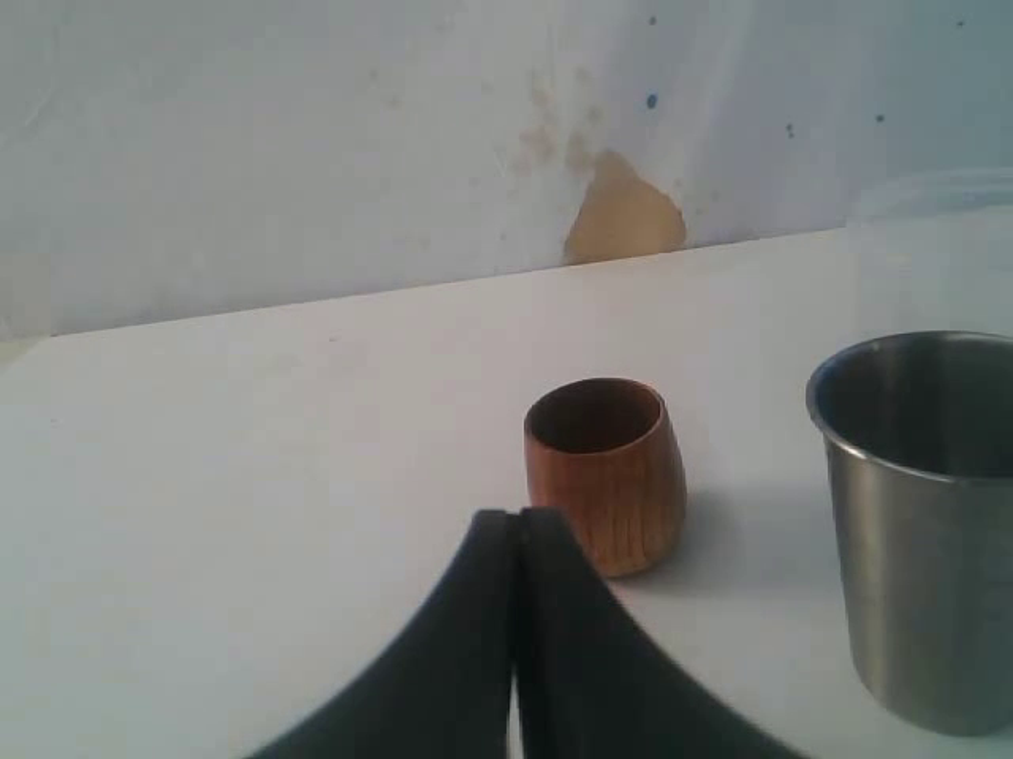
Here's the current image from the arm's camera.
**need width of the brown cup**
69 millimeters

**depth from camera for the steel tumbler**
222 millimeters

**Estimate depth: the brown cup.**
322 millimeters

